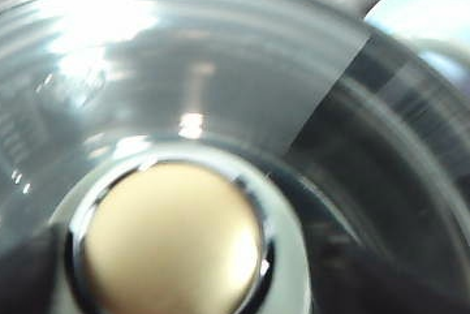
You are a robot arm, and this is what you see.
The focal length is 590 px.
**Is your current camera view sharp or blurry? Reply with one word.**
Blurry

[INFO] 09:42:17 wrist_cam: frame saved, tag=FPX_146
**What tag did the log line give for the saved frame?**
FPX_146

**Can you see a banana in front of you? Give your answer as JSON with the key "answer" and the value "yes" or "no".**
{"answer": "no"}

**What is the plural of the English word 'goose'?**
Geese

**distance from fingertips to the knob at 171,253, in inches?**
Distance from the claw tips to the knob at 171,253 is estimated at 0.4 in.

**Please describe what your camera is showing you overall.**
I have a close, blurry view of a round gold-coloured knob with a shiny rim and a pale ring around it. It sits in the middle of a clear, curved surface that looks like a glass lid, with bright reflections on it. There are dark shapes at the lower left and lower right.

